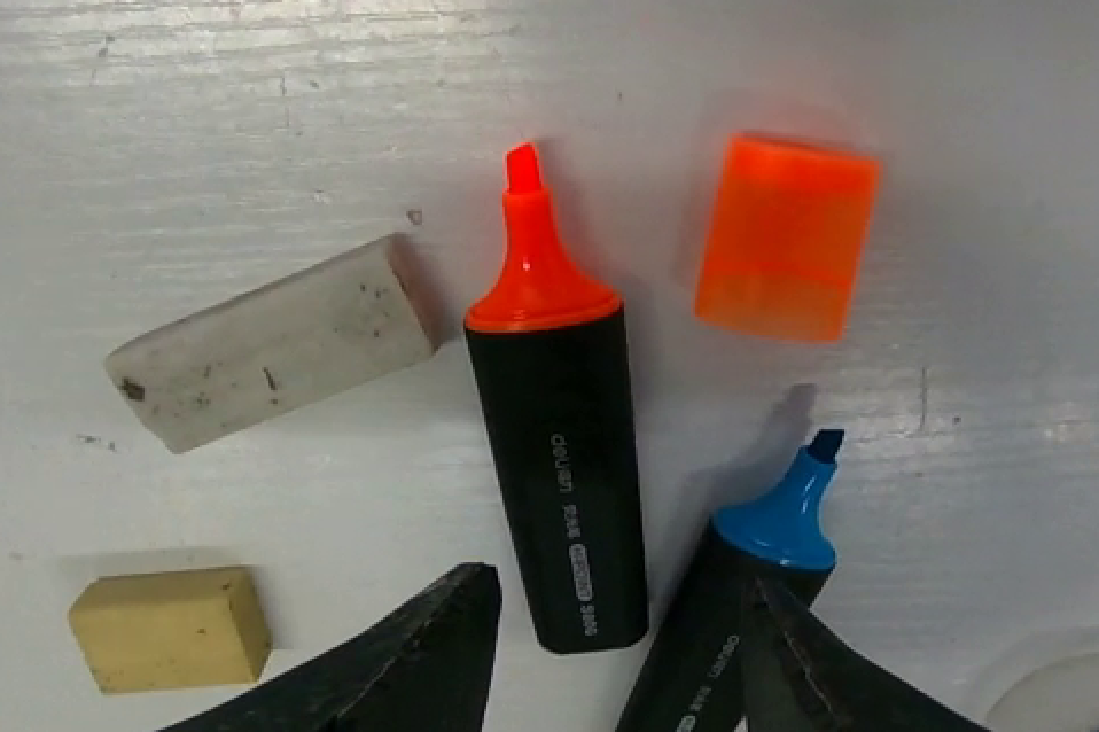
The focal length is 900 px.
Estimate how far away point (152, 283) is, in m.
0.16
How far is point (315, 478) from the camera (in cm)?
17.7
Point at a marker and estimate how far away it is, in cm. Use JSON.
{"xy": [544, 338], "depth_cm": 15.0}
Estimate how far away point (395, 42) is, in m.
0.14
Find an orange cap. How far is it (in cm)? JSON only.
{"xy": [794, 205], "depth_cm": 14.7}
